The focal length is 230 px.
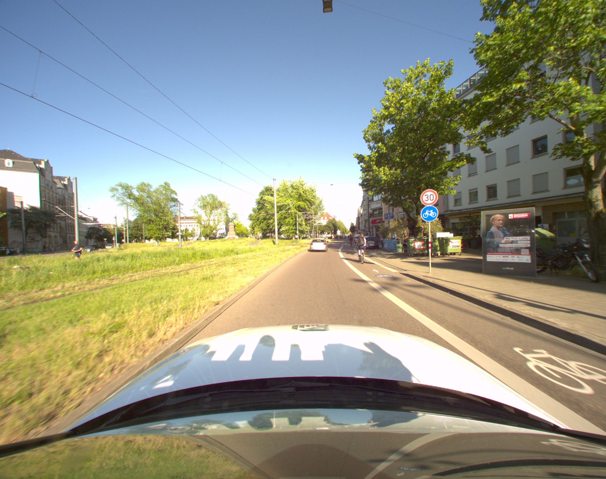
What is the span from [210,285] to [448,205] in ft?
96.4

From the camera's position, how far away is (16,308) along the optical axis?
5.09 m

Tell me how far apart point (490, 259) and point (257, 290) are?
842cm

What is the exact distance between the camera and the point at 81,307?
4.90 metres

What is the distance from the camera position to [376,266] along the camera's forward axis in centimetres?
1179

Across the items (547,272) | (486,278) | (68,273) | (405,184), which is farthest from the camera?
(405,184)

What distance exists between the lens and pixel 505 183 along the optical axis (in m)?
20.9

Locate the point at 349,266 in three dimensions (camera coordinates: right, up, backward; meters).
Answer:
(2.42, -1.39, -11.85)

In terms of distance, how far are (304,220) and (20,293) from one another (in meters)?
52.6

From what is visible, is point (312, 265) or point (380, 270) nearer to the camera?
point (380, 270)

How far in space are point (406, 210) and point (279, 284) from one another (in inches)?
611

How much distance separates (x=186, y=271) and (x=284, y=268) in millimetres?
4410

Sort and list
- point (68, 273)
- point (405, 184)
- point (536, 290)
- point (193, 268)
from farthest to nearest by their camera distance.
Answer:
1. point (405, 184)
2. point (193, 268)
3. point (68, 273)
4. point (536, 290)

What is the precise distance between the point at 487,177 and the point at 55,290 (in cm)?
3139

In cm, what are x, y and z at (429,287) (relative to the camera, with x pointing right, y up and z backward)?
(379, -142, -677)

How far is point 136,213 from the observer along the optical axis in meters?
69.1

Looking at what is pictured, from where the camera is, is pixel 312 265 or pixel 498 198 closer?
pixel 312 265

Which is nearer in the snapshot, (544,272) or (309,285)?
(309,285)

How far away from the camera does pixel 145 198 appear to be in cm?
7259

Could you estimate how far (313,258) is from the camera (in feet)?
53.9

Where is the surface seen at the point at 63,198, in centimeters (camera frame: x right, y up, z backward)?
(-7934, 1327, -7668)

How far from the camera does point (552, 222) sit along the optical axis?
17.6 m

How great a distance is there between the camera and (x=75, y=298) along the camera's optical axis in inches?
224
